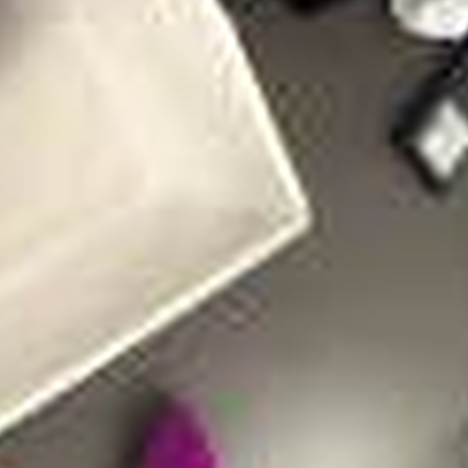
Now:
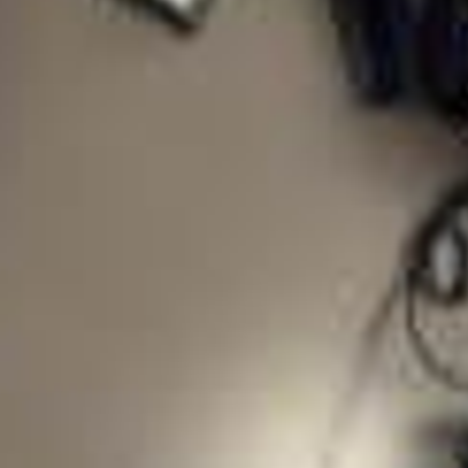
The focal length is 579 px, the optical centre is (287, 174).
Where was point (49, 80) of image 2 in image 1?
[329, 200]
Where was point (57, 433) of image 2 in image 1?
[249, 444]
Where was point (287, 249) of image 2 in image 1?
[439, 360]
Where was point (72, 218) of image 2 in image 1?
[313, 304]
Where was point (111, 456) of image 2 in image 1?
out of view
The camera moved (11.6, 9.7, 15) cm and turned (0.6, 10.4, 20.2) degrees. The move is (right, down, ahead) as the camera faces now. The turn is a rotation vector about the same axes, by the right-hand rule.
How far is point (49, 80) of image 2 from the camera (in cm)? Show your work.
In image 1: (329, 200)
Lens distortion: too large to triangulate
Estimated depth ≈ 38.5 cm
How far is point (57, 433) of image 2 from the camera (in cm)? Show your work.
In image 1: (249, 444)
Lens distortion: too large to triangulate
Estimated depth ≈ 34.5 cm
